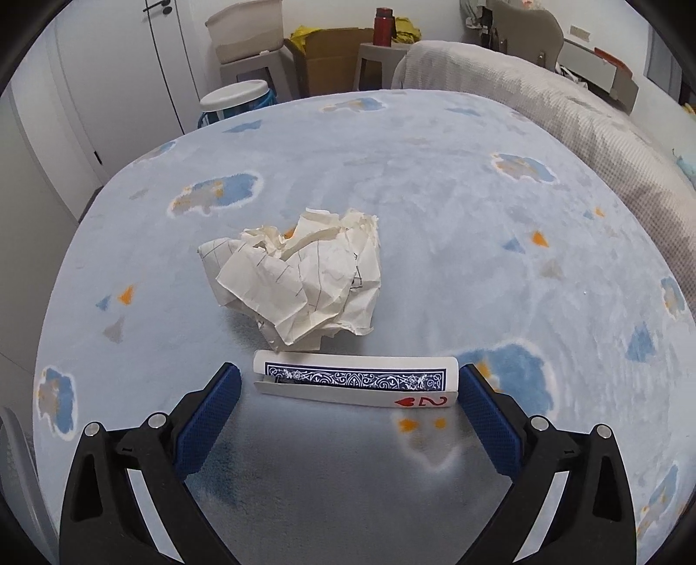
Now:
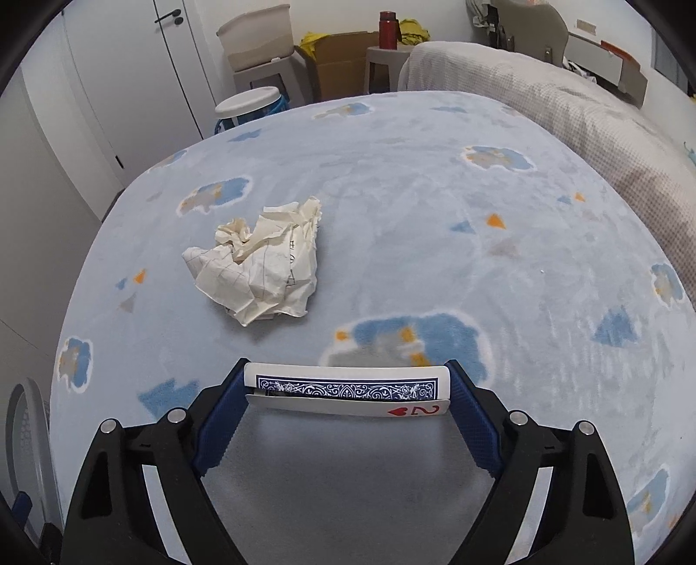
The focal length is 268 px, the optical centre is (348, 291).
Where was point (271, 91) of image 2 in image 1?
[260, 85]
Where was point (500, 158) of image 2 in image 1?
[526, 168]
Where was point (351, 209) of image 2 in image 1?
[394, 218]
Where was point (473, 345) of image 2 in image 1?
[540, 375]
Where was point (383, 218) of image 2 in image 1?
[433, 232]
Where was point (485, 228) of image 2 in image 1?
[532, 247]
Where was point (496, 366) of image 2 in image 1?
[559, 393]
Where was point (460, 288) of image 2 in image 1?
[523, 314]
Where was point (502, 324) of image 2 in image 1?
[561, 350]
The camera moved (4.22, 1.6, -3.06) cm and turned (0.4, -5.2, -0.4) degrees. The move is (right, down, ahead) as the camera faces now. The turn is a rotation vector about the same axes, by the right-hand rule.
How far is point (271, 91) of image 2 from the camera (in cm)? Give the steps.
Match in image 1: (260, 85)
Lens distortion: too large to triangulate
Depth ~ 74.5 cm
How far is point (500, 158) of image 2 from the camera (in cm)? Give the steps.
Match in image 1: (526, 168)
Lens distortion: too large to triangulate
Depth ~ 22.2 cm
